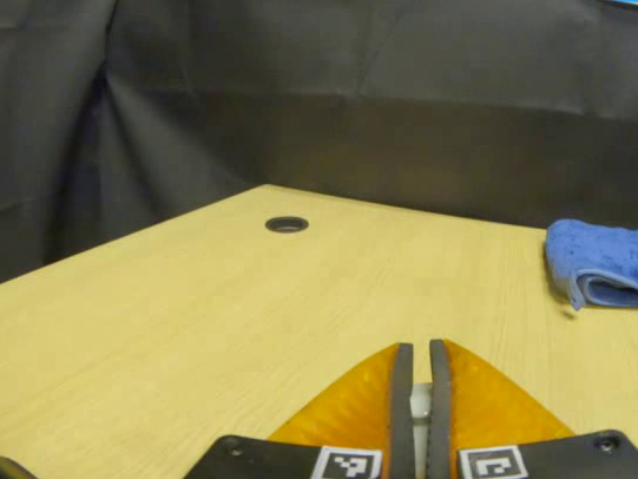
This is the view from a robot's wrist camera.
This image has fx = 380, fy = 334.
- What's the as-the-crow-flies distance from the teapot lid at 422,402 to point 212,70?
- As the crow flies, the teapot lid at 422,402 to point 212,70 is 67.4 centimetres.
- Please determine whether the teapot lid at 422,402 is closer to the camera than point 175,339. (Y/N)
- Y.
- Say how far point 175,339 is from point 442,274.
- The Euclidean distance from point 175,339 to point 442,274 measures 28.1 centimetres.
